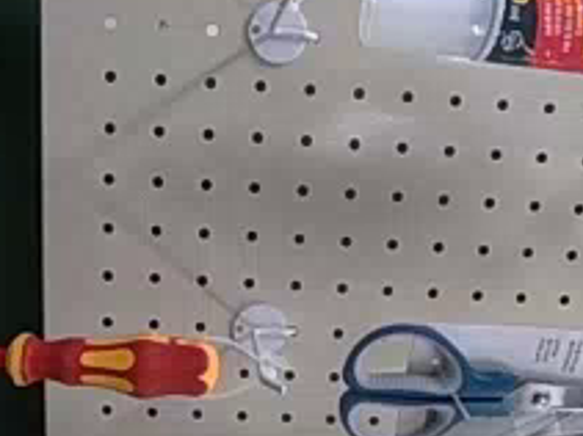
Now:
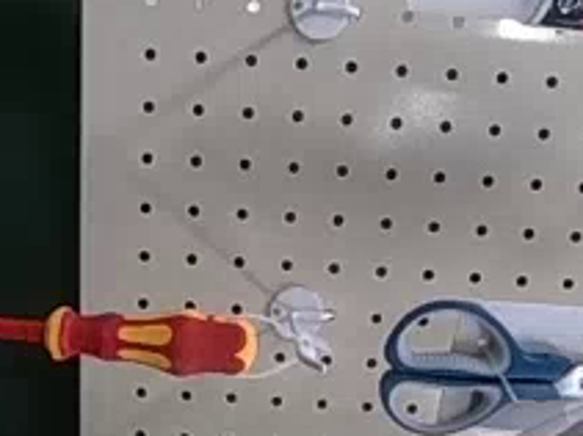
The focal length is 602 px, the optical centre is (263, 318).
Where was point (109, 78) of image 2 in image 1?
[69, 100]
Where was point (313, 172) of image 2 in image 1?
[274, 192]
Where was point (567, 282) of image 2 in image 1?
[520, 296]
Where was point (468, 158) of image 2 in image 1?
[424, 178]
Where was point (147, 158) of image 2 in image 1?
[109, 179]
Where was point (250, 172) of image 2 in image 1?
[211, 192]
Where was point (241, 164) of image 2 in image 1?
[203, 184]
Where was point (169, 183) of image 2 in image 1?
[131, 203]
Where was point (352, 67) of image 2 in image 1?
[310, 90]
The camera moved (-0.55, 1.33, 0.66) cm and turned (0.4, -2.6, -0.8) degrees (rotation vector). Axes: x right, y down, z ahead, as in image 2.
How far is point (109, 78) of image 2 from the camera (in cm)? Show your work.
In image 1: (69, 100)
Lens distortion: small
With the camera's turn undone = (69, 100) rotated by (-0.4, 2.6, 0.8) degrees = (102, 105)
Shift in y = 105 - 78 = 27 px
Pixels from centre = 105 - 318 = -213 px
Depth = (focal length * move down - pixels from centre * move ahead) / shift = (602 * 1.33 - (-213) * 0.66) / 27 = (800.66 - (-140.58)) / 27 = 941.24 / 27 = 34.9 cm
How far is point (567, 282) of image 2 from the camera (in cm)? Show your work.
In image 1: (520, 296)
Lens distortion: small
With the camera's turn undone = (520, 296) rotated by (-0.4, 2.6, 0.8) degrees = (553, 304)
Shift in y = 304 - 282 = 22 px
Pixels from centre = 304 - 318 = -14 px
Depth = (focal length * move down - pixels from centre * move ahead) / shift = (602 * 1.33 - (-14) * 0.66) / 22 = (800.66 - (-9.24)) / 22 = 809.9 / 22 = 36.8 cm
